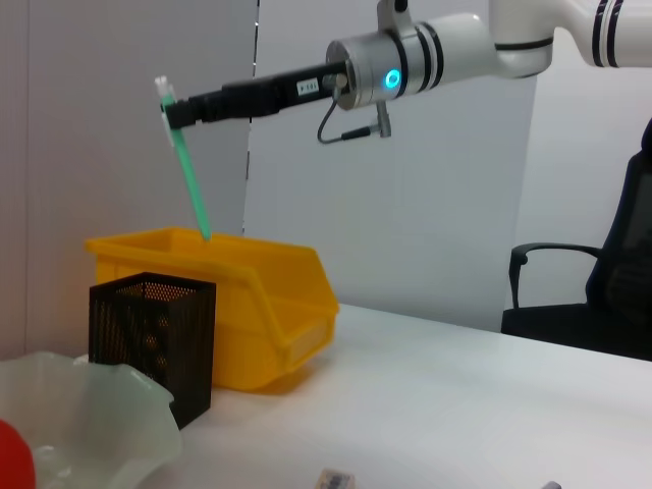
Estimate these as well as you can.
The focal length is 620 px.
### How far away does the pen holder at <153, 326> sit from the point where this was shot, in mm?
Roughly 458 mm.

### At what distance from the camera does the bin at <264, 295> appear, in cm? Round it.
I'd estimate 53 cm.

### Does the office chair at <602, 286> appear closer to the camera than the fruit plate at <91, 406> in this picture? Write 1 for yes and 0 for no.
0

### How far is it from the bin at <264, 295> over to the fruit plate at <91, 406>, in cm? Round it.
Straight line: 16 cm.

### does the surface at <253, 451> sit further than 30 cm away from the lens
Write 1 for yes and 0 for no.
1

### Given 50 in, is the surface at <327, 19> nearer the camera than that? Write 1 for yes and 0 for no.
1

